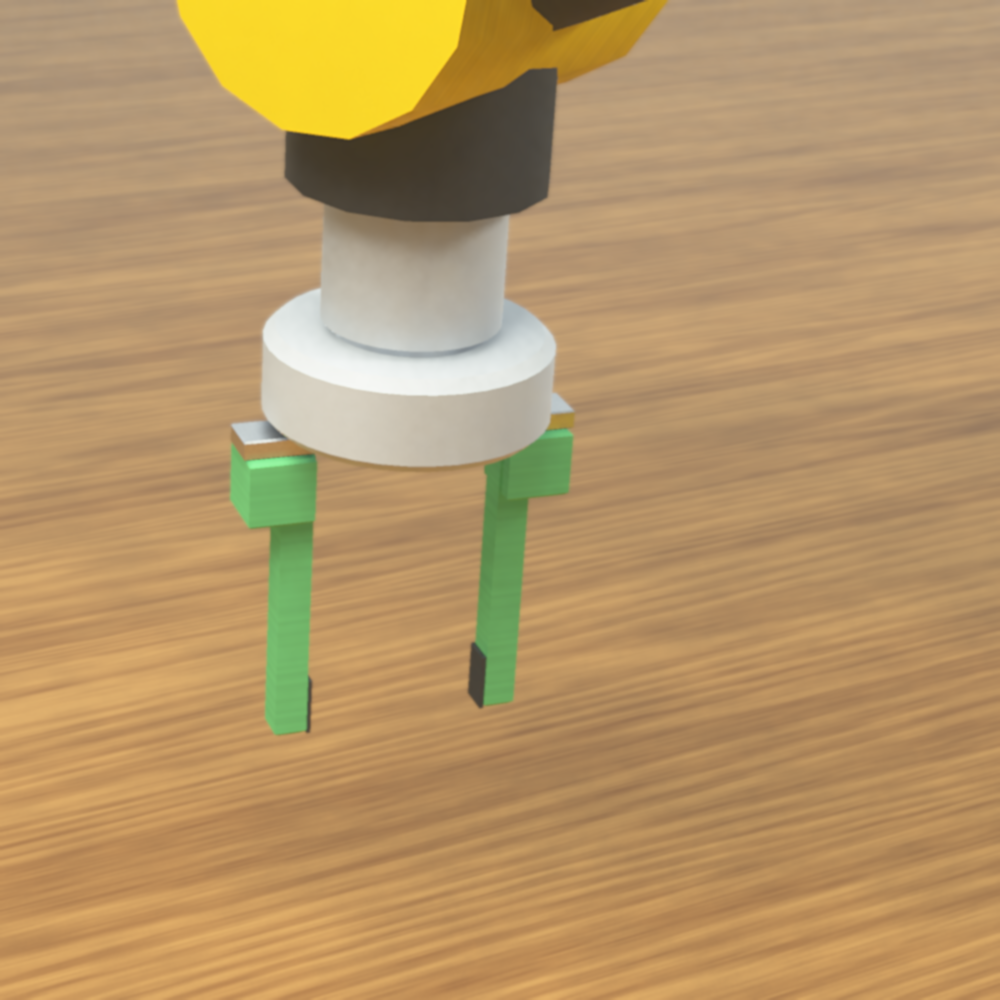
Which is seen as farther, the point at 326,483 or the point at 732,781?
the point at 326,483

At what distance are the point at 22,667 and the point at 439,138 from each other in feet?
1.46

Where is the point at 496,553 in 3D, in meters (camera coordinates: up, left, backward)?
(-0.016, 0.001, -0.767)

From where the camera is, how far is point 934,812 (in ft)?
2.99

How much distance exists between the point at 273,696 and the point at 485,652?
6.8 centimetres

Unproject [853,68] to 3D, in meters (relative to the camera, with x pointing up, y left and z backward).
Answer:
(0.425, -0.348, -2.506)

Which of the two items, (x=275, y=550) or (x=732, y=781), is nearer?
(x=275, y=550)

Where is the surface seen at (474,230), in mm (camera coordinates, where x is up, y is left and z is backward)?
(74, 7, -696)

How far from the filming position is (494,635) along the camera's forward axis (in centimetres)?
77.9

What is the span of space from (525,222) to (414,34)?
47.82 inches

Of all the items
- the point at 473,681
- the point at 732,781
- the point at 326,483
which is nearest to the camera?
the point at 473,681

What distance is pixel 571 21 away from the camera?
65.6cm

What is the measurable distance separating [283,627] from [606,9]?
21.2 centimetres

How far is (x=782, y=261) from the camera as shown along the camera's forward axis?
1.72m

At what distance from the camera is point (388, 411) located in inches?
27.37

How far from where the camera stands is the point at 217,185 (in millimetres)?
1966

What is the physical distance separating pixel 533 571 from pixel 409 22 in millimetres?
542

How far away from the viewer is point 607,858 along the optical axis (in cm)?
87.7

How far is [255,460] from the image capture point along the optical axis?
2.366ft

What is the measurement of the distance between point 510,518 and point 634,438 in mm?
582

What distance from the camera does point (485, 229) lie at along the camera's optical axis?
698mm

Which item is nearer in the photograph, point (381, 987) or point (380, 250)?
point (380, 250)

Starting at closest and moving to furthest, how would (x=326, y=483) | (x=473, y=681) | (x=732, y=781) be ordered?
(x=473, y=681) < (x=732, y=781) < (x=326, y=483)
